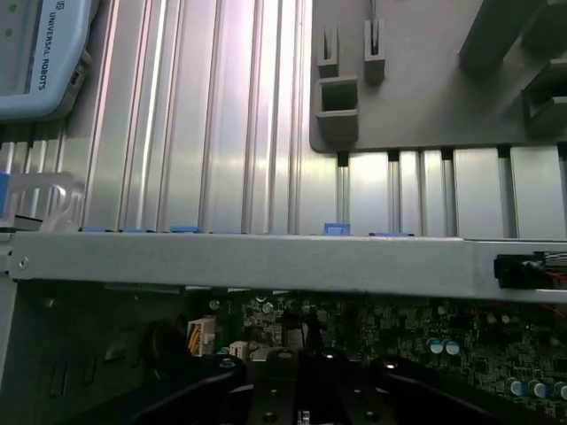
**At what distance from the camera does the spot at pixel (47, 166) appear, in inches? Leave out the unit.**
13.7

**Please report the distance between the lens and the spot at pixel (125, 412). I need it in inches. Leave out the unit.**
3.0

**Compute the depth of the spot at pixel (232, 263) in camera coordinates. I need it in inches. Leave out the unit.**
4.3

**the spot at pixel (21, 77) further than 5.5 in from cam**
yep

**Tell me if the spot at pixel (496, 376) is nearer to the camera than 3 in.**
nope

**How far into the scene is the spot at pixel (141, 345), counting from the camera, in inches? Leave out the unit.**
8.1

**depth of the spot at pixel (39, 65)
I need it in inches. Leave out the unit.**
12.8

